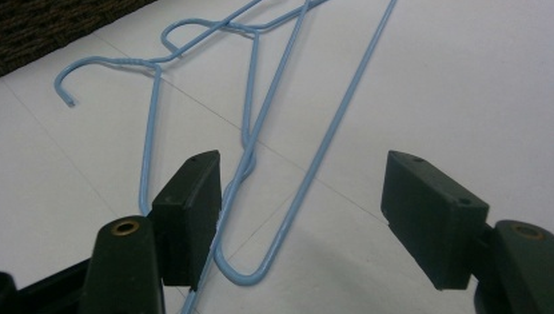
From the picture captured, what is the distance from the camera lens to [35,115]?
22.7cm

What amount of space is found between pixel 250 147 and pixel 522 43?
237 millimetres

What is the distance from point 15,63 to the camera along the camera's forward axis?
0.870 feet

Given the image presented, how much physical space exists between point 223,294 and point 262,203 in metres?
0.05

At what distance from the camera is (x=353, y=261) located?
0.462 feet

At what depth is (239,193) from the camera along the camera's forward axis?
0.17 meters

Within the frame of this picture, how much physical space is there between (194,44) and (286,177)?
172 millimetres

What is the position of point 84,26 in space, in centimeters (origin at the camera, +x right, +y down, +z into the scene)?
(-19.6, -13.3, 29.2)

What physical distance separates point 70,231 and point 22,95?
0.16 meters

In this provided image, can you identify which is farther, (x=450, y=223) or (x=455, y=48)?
(x=455, y=48)

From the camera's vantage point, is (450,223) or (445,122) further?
(445,122)

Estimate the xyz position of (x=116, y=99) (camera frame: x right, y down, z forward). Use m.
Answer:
(-0.129, -0.046, 0.232)

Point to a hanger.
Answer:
(263,267)

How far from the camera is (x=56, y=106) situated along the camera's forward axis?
0.762 feet

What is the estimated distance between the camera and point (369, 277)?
5.34 inches

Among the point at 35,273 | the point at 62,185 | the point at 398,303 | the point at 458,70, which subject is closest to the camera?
the point at 398,303

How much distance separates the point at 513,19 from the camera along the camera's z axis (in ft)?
0.84

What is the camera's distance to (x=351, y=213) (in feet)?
0.51
